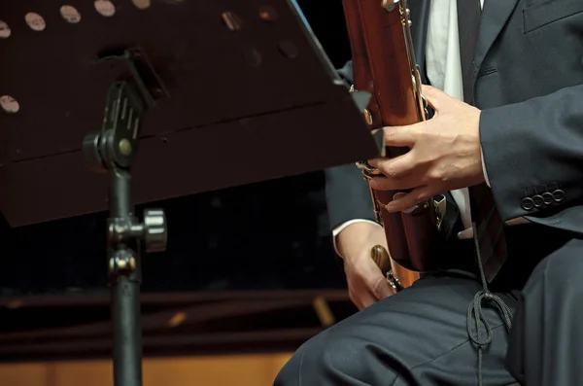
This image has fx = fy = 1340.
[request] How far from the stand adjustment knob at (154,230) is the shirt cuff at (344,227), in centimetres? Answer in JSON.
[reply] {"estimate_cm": 54}
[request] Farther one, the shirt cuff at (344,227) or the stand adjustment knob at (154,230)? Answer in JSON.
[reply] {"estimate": "shirt cuff"}
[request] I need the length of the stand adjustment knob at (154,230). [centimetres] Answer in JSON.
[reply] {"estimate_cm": 4}
